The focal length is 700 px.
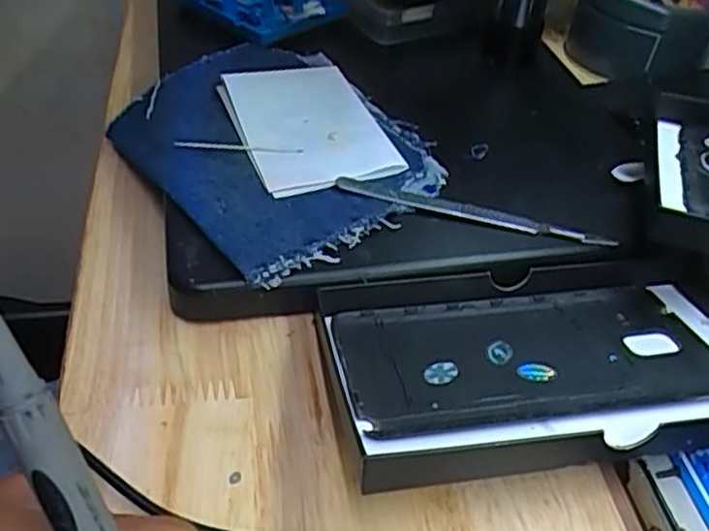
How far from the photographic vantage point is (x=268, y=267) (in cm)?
28.7

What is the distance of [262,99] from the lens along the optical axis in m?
0.381

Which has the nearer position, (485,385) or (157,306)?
(485,385)

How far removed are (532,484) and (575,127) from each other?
22.0 centimetres

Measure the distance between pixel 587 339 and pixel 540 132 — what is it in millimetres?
138

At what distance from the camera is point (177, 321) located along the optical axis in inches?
11.89

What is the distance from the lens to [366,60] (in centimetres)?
43.4

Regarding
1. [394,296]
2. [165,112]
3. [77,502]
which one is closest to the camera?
[77,502]

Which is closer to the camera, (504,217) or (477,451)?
(477,451)

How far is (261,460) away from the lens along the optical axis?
0.254 m

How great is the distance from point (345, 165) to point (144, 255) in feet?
0.341

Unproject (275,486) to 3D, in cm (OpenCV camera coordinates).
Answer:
(-2.8, 7.8, 24.8)

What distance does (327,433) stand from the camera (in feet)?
0.865

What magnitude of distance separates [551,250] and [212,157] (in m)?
0.175

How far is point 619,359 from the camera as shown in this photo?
0.924ft

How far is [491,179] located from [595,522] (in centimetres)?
17.0

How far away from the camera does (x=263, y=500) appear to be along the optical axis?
24.3 cm

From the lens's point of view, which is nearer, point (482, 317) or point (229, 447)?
point (229, 447)

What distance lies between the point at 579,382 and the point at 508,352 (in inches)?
1.18

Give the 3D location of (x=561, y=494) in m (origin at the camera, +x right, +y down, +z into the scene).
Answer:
(0.074, 0.082, 0.250)

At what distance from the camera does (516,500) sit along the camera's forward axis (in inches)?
9.73

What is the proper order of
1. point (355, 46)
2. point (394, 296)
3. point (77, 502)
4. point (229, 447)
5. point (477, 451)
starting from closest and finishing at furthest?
1. point (77, 502)
2. point (477, 451)
3. point (229, 447)
4. point (394, 296)
5. point (355, 46)

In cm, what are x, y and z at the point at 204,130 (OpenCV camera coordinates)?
(-7.4, -6.7, 34.8)
